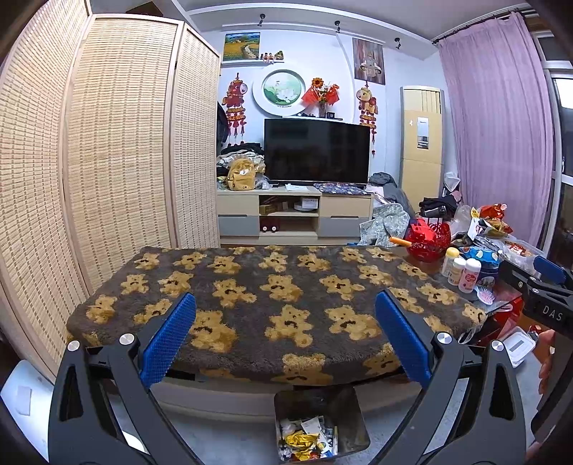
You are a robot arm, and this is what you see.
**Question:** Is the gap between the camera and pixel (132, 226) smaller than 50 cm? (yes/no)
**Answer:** No

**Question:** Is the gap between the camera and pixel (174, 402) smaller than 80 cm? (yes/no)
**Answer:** Yes

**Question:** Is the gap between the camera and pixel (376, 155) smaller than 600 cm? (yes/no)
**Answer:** Yes

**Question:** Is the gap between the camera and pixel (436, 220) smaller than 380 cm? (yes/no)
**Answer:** Yes

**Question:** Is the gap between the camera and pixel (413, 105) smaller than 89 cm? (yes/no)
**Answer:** No

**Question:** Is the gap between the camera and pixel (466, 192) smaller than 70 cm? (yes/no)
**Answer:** No

